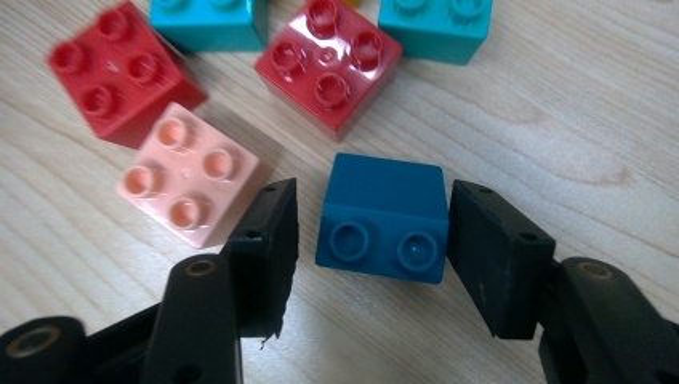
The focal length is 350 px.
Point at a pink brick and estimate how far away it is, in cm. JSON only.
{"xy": [191, 172], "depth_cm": 9.9}
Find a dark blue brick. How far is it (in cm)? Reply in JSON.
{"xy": [385, 216], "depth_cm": 8.6}
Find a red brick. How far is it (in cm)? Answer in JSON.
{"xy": [330, 61], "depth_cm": 10.0}
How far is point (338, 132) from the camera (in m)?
0.102
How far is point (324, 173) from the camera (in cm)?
11.7
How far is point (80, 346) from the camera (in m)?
0.053
